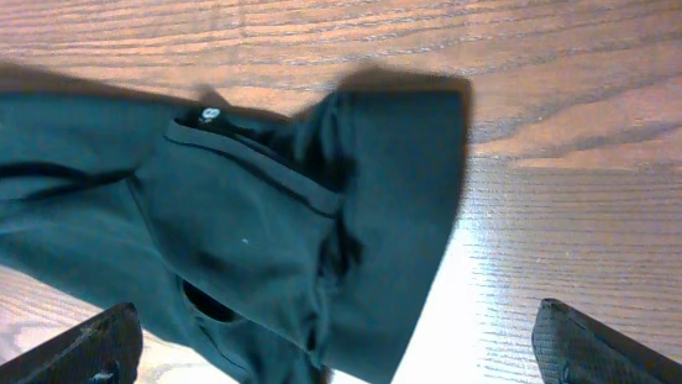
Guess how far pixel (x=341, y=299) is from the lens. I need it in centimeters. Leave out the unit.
26.6
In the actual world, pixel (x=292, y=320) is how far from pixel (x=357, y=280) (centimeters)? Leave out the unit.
5.4
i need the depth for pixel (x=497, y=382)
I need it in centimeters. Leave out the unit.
26.4
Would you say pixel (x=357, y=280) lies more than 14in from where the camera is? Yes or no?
No.
